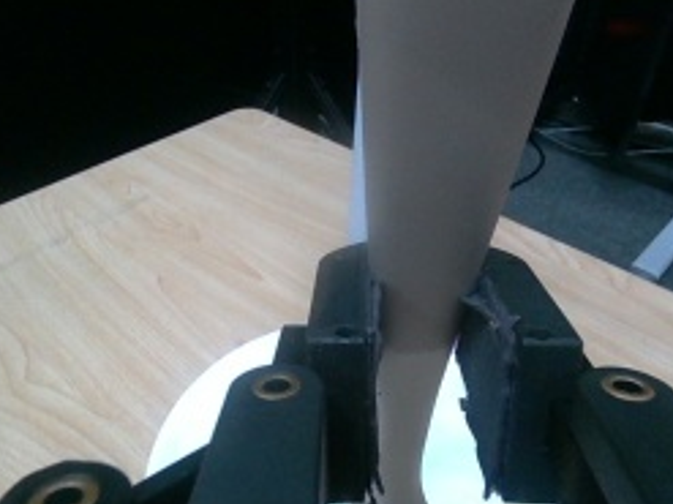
Question: What is the depth value of the handle seen at (450, 148), in centimeters? Spell it out.
Answer: Seven centimetres.

Question: What distance is there between point (603, 344) and the handle seen at (450, 148), in centimeters? Spell it out.
Answer: Thirty-seven centimetres.

Question: Give an estimate of the distance between point (576, 36) and point (113, 113). (in centimeters) Spell it out.
Answer: One hundred forty-nine centimetres.

